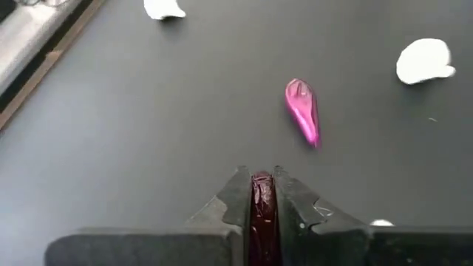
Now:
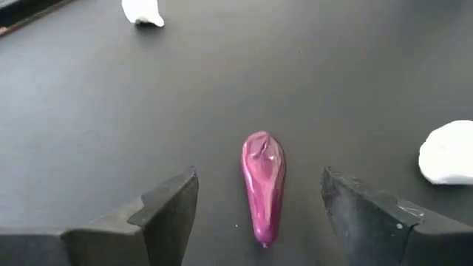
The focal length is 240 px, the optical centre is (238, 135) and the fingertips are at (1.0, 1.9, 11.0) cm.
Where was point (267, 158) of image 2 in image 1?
[302, 94]
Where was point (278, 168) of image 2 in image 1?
[311, 98]
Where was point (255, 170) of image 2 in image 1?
[299, 104]
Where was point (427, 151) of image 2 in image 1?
[401, 64]
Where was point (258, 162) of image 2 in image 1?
[297, 98]
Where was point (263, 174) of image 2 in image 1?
[302, 104]
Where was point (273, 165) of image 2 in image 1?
[307, 97]
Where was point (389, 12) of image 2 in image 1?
out of view
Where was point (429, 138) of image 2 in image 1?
[402, 55]
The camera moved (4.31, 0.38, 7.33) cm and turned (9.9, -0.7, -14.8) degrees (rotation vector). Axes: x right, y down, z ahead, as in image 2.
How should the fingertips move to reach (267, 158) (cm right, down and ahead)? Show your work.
Same point in image 1: (302, 94)
Lens distortion: small
Without the rotation = (302, 94) rotated by (-9.9, 0.7, 14.8) degrees = (308, 153)
Disparity in x = 308 - 267 = 41 px
Pixels from centre = 308 - 238 = 70 px
Depth = (focal length · move right - pixels from centre · move ahead) / disparity = (240 · 4.31 - 70 · 7.33) / 41 = (1034.4 - 513.1) / 41 = 521.3 / 41 = 12.7 cm
Right of the camera = (x - centre x) · depth / focal length = (267 - 238) · 12.7 / 240 = 1.5 cm
Down from the camera = (y - centre y) · depth / focal length = (158 - 135) · 12.7 / 240 = 1.2 cm
From the fingertips = (right, down, depth) - fingertips = (1.5, 1.2, 12.7) - (1.0, 1.9, 11.0) = (0.5, -0.7, 1.7) cm
Between the fingers? no
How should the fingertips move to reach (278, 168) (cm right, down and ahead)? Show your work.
Same point in image 1: (311, 98)
Lens distortion: small
Without the rotation = (311, 98) rotated by (-9.9, 0.7, 14.8) degrees = (316, 159)
Disparity in x = 316 - 278 = 38 px
Pixels from centre = 316 - 238 = 78 px
Depth = (focal length · move right - pixels from centre · move ahead) / disparity = (240 · 4.31 - 78 · 7.33) / 38 = (1034.4 - 571.74) / 38 = 462.66 / 38 = 12.2 cm
Right of the camera = (x - centre x) · depth / focal length = (278 - 238) · 12.2 / 240 = 2.0 cm
Down from the camera = (y - centre y) · depth / focal length = (168 - 135) · 12.2 / 240 = 1.7 cm
From the fingertips = (right, down, depth) - fingertips = (2.0, 1.7, 12.2) - (1.0, 1.9, 11.0) = (1.0, -0.2, 1.2) cm
Between the fingers? maybe
